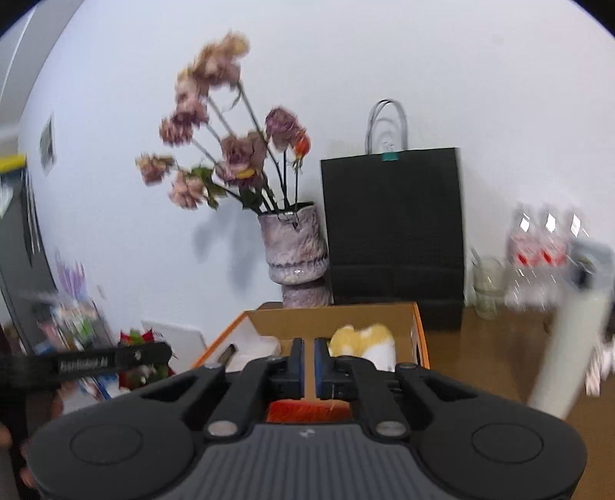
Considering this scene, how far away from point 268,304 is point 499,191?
1.980 ft

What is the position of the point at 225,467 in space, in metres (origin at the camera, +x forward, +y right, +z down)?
(0.043, -0.015, 0.035)

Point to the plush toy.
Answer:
(365, 339)

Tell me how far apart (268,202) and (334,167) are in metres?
0.14

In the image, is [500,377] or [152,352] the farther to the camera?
[500,377]

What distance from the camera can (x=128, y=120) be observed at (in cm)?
75.4

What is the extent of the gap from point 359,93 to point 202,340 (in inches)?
36.55

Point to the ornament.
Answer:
(135, 339)

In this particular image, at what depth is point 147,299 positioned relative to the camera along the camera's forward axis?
1.06 m

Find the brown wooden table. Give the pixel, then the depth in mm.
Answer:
[499, 354], 380 mm

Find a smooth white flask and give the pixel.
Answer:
(569, 335)

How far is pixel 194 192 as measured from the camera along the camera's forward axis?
1.538 ft

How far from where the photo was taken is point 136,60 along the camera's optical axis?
2.113ft

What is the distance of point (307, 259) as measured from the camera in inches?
21.89

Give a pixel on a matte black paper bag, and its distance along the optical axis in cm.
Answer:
(392, 223), 46.9 cm

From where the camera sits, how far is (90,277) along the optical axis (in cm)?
127.4

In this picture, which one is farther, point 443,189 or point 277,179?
point 277,179

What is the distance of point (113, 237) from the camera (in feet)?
3.35

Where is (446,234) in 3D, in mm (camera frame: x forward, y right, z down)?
(424, 225, -67)

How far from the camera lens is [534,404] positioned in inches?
9.43

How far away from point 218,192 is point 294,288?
246 mm

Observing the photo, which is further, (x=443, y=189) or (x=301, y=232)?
(x=301, y=232)
